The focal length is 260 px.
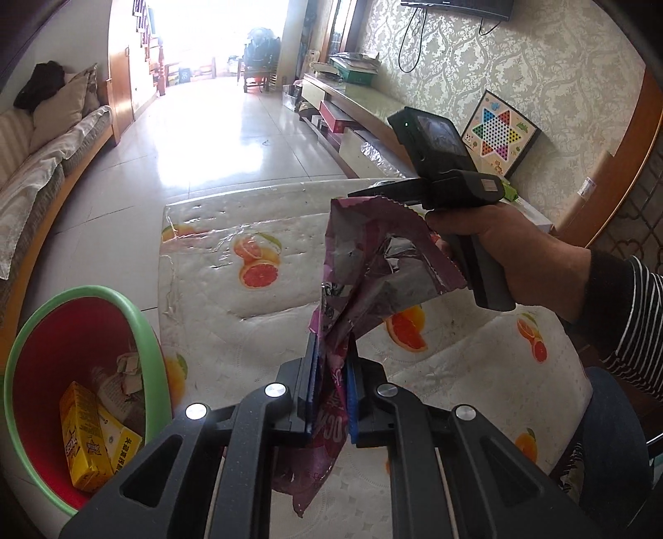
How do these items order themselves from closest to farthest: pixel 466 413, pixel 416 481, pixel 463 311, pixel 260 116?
1. pixel 416 481
2. pixel 466 413
3. pixel 463 311
4. pixel 260 116

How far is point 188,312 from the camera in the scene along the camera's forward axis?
21.6cm

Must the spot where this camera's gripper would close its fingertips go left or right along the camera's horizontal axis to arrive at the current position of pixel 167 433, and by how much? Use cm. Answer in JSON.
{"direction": "left", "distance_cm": 4.7}

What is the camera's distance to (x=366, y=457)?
16.9 centimetres

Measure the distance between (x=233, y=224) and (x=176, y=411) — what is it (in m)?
0.224

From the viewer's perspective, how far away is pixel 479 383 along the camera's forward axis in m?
0.223

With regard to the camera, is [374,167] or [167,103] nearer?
[374,167]

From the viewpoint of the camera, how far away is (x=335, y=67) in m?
1.374

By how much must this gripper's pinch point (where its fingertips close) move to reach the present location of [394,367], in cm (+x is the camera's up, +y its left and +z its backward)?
(-4.7, -5.8, -9.2)

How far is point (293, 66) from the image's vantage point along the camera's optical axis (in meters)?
2.169

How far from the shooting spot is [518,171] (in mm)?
736

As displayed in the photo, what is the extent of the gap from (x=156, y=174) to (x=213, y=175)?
361 millimetres

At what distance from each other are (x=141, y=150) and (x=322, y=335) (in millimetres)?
1936

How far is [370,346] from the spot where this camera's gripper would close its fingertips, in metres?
0.112

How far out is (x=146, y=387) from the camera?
0.132 meters

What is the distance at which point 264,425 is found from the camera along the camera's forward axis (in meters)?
0.062

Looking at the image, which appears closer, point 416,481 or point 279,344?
point 416,481

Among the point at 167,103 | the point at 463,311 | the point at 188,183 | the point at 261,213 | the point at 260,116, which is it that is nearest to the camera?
the point at 463,311

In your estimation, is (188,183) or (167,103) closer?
(188,183)

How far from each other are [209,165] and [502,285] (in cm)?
141.1

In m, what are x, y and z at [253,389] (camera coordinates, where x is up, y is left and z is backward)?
(-0.090, 0.065, -0.189)

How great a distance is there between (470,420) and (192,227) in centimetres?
32.8

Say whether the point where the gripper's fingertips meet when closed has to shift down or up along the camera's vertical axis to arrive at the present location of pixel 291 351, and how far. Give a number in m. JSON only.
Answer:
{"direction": "down", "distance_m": 0.029}

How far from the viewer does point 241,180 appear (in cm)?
110.7

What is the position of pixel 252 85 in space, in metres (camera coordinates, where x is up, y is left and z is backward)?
(2.261, 0.934, -2.236)

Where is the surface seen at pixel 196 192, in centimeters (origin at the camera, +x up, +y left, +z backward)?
(39.9, 62.1, -100.3)

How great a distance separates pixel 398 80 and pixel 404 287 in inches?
64.66
